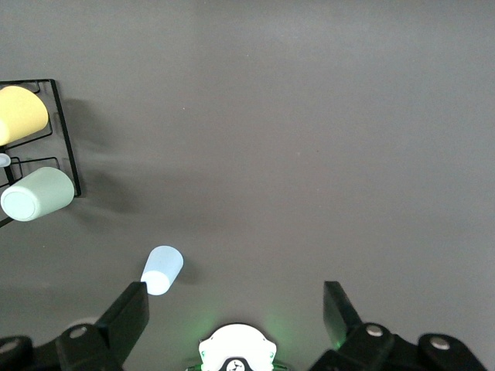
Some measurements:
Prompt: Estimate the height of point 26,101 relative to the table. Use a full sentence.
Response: Point 26,101 is 0.089 m above the table.

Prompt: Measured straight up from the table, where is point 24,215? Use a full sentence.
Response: Measured up from the table, point 24,215 is at 0.155 m.

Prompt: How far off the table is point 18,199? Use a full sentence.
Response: Point 18,199 is 0.156 m above the table.

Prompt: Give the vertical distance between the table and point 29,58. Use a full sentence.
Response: Point 29,58 is 0.000 m above the table.

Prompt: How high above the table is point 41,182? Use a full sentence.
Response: Point 41,182 is 0.122 m above the table.

